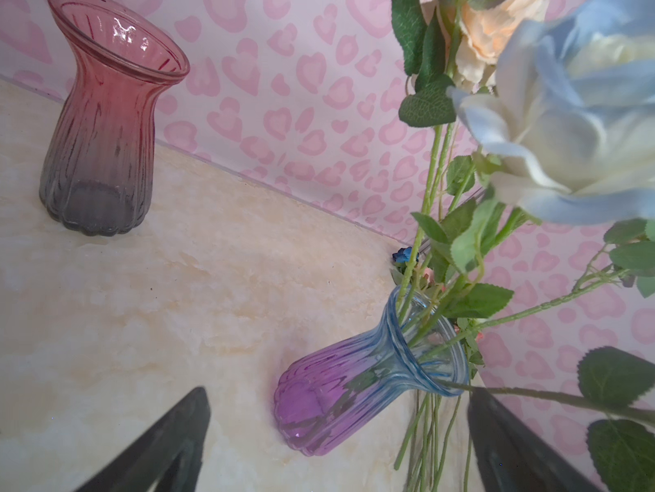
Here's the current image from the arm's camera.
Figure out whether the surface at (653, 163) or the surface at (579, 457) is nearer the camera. surface at (653, 163)
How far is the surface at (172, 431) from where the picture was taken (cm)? 7.6
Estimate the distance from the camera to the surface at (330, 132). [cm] 60.3
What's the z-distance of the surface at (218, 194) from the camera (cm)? 51.7
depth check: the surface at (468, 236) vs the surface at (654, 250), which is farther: surface at (654, 250)
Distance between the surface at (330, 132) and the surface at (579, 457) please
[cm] 85.8
